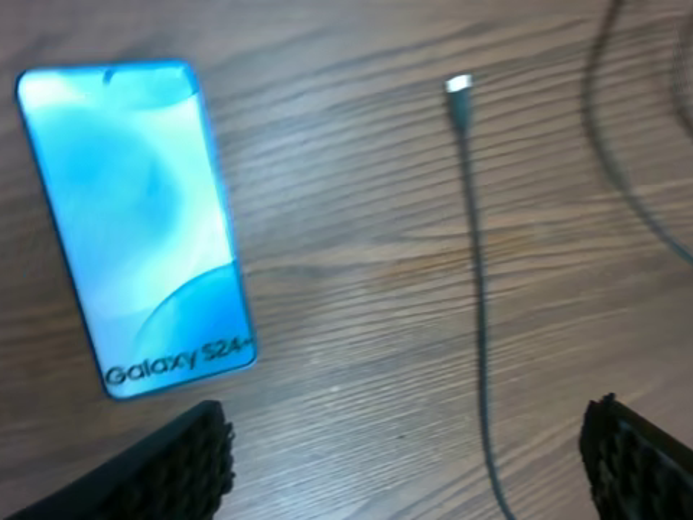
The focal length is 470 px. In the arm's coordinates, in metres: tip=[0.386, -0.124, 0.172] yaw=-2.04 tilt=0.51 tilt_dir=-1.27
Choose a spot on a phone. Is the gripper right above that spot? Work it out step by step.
Phone: pixel (114, 116)
Spot straight below the gripper: (275, 288)
Gap right in the picture: about -0.072 m
Gap up in the picture: about 0.085 m
Picture right, in the arm's axes = (cos(yaw), sin(yaw)) = (cos(-2.04), sin(-2.04)) = (-0.452, -0.892)
Picture up, in the arm's axes = (-sin(yaw), cos(yaw)) = (0.892, -0.452)
Move = gap right * picture right + gap up * picture up = -0.072 * (-0.452, -0.892) + 0.085 * (0.892, -0.452) = (0.108, 0.026) m
Target = tip + move = (0.386, -0.124) + (0.108, 0.026) = (0.494, -0.098) m
Distance to move = sqrt(0.108^2 + 0.026^2) = 0.111 m
Lined up (within 0.02 m)? 0.111 >= 0.02, so no
